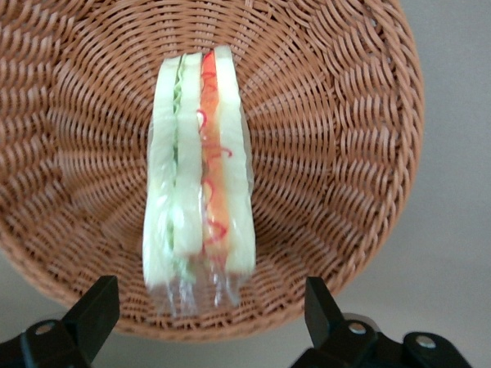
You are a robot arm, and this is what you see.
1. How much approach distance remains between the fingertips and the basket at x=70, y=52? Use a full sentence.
Looking down the gripper's axis, the fingertips are behind the basket at x=70, y=52 by 8 centimeters.
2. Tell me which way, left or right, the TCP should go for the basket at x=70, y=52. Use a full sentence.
The lateral correction needed for the basket at x=70, y=52 is to the left.
